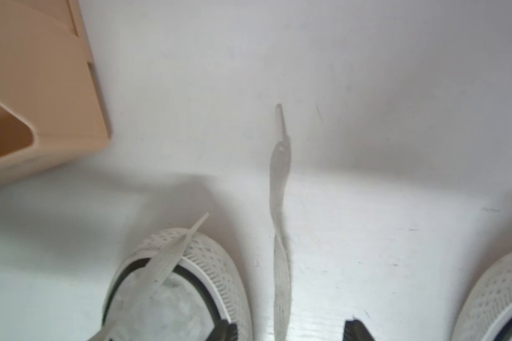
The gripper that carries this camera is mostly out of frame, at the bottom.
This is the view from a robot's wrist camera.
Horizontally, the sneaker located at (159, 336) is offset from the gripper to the left.
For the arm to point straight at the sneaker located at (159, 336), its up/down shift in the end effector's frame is 0.037 m down.
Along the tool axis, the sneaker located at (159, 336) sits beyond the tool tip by 0.026 m.
